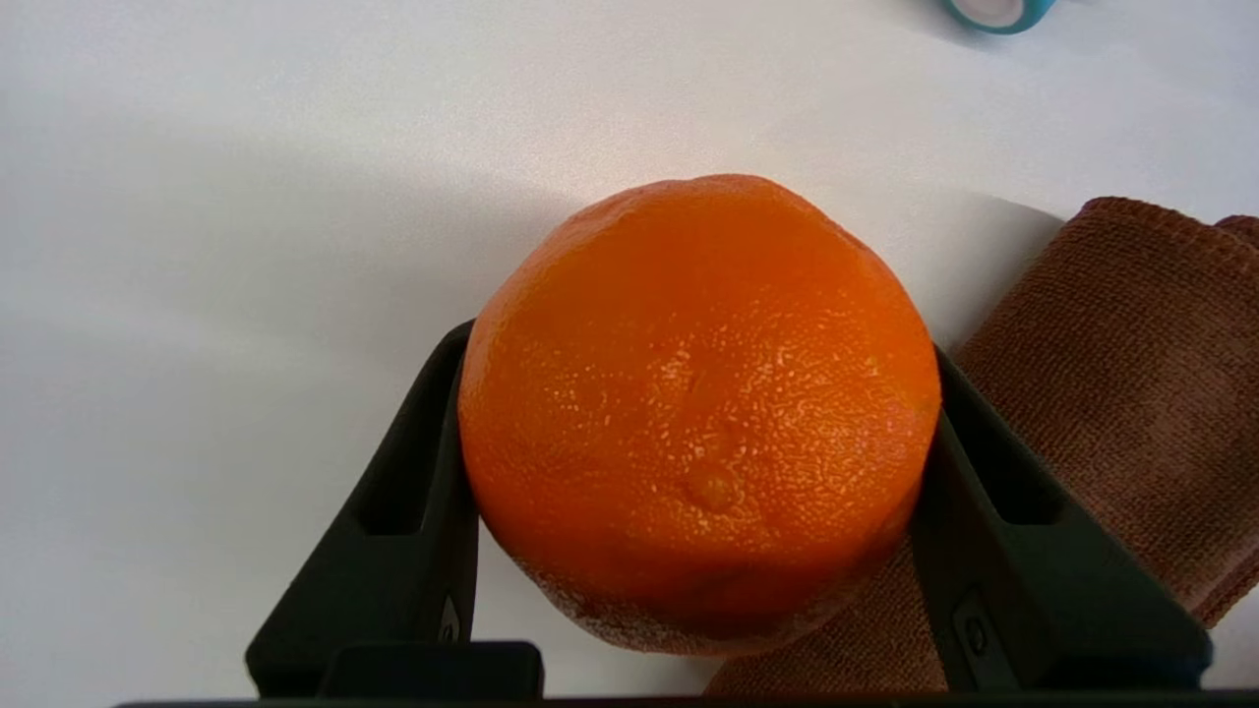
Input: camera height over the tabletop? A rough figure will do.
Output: approximately 6 inches
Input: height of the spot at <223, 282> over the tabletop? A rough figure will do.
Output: approximately 0 inches
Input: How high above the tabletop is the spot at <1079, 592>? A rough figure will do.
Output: approximately 4 inches
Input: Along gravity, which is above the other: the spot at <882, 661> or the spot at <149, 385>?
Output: the spot at <882, 661>
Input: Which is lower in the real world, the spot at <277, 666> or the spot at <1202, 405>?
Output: the spot at <1202, 405>
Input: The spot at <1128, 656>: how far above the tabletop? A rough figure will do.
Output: approximately 4 inches
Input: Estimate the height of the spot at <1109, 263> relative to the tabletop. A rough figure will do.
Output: approximately 1 inch
